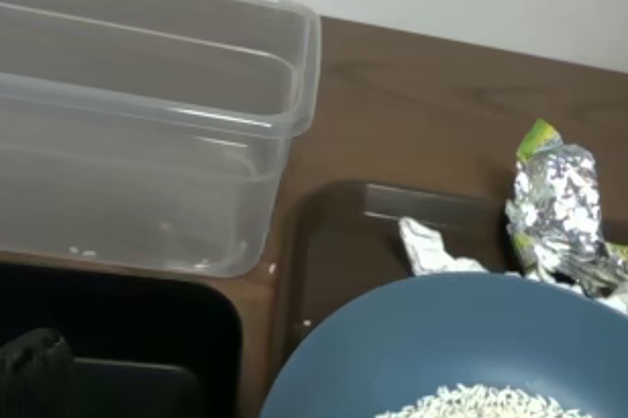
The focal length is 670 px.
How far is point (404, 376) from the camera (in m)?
0.279
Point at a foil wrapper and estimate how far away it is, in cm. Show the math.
Position in the image: (557, 229)
Endpoints: (511, 224), (599, 198)
Size in the image = √((599 - 511)² + (224 - 198)²) = 92 px
Actual size ≈ 5.2 cm
Depth = focal length · actual size / size in the image = 670 · 5.2 / 92 = 37.9 cm
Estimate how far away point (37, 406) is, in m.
0.090
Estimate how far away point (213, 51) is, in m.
0.376
